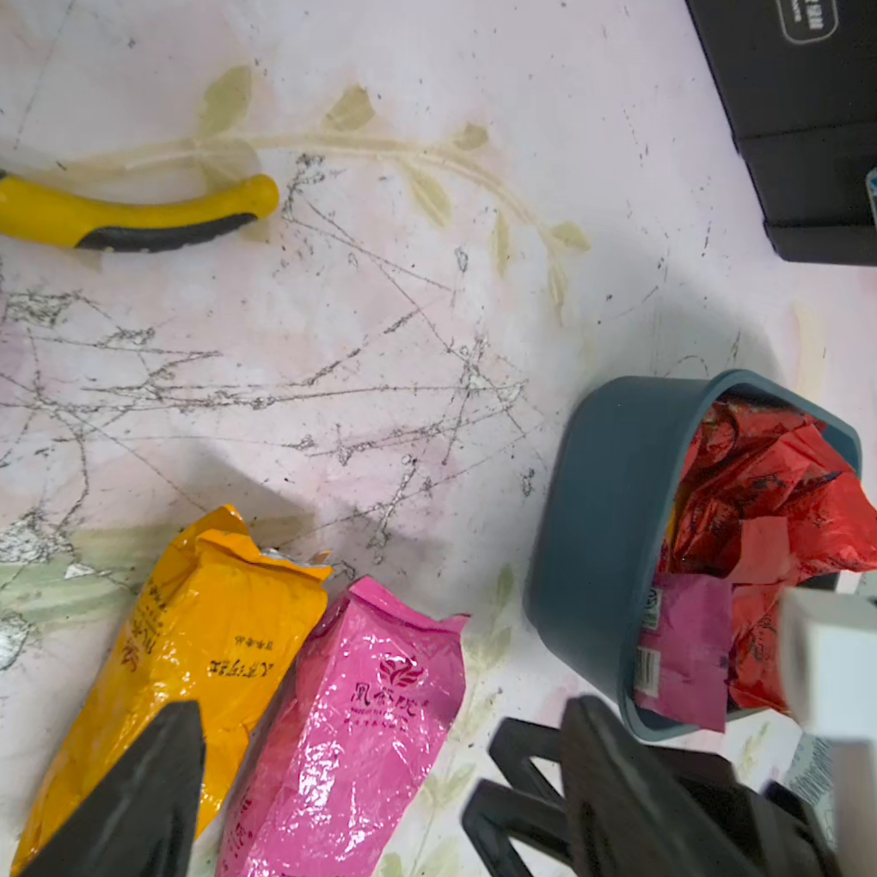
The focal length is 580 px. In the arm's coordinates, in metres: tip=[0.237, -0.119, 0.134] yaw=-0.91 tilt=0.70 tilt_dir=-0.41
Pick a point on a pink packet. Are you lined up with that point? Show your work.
Pink packet: at (683, 653)
Spot straight below the gripper: (196, 549)
Gap right in the picture ≈ 0.173 m
Gap up in the picture ≈ -0.063 m
Picture right, in the arm's axes = (cos(yaw), sin(yaw)) = (cos(-0.91), sin(-0.91)) = (0.614, -0.790)
Picture up, in the arm's axes = (-sin(yaw), cos(yaw)) = (0.790, 0.614)
Move = gap right · picture right + gap up · picture up = 0.173 · (0.614, -0.790) + (-0.063) · (0.790, 0.614) = (0.056, -0.175) m
Target = tip + move = (0.237, -0.119) + (0.056, -0.175) = (0.293, -0.294) m
Length of the move = √(0.056² + (-0.175)²) = 0.184 m
Lined up (within 0.02 m)? 0.184 ≥ 0.02, so no
